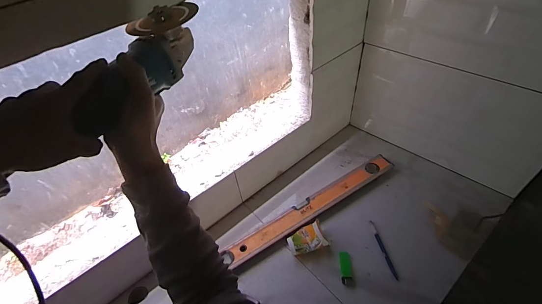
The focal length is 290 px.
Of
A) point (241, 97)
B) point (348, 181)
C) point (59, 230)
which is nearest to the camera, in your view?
point (348, 181)

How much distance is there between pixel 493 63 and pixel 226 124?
198.2 centimetres

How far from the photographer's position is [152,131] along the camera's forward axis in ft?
1.209

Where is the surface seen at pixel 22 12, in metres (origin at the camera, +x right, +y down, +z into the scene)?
(-0.277, -0.156, 0.321)

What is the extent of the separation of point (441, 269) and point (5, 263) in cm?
248.5

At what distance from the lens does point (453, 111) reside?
740 mm

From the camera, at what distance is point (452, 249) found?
67.0cm

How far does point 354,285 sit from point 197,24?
70.65 inches

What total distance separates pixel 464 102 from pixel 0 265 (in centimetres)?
265.8

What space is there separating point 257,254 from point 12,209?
73.08 inches

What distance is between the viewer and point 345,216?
2.495 feet

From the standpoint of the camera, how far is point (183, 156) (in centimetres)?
228.9

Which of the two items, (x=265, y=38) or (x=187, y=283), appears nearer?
(x=187, y=283)

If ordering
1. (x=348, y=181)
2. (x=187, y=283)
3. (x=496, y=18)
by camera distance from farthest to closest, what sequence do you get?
(x=348, y=181) > (x=496, y=18) > (x=187, y=283)

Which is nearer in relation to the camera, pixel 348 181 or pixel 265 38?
pixel 348 181

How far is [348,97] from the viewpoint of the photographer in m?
0.912

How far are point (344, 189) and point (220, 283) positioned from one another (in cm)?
49.7

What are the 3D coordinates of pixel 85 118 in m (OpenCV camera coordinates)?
(-0.207, -0.037, 0.321)

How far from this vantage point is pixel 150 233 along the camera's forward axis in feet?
1.241

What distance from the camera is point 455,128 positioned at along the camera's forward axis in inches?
29.81

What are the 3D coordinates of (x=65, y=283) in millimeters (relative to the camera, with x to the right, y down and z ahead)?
(-403, 258, 563)

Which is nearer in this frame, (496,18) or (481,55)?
(496,18)

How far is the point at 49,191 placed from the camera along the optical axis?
183.0 centimetres
